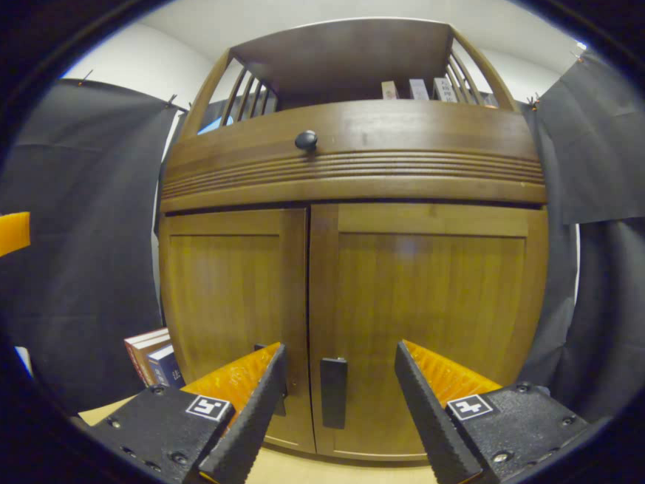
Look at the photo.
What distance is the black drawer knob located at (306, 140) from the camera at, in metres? 0.249 metres
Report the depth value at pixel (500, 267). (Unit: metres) 0.198 metres
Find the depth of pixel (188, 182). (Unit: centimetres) 31.9 centimetres
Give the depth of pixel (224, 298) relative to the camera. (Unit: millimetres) 301 millimetres
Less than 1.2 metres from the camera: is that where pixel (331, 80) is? yes
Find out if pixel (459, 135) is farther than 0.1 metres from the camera yes
